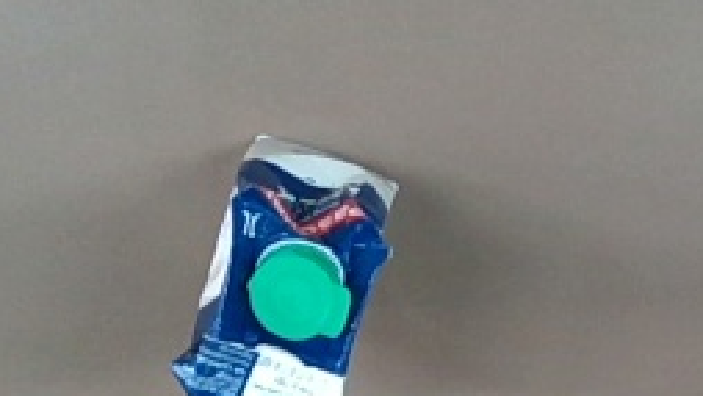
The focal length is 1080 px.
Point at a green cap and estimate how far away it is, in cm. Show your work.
Position in the image: (297, 289)
Edge pixels: (247, 290), (347, 290)
Apparent size = 347 - 247 = 100 px
Actual size ≈ 3.4 cm
Depth = focal length × actual size / apparent size = 1080 × 3.4 / 100 = 36.7 cm
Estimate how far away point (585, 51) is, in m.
0.54
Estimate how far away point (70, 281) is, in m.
0.56
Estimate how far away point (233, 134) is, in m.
0.54
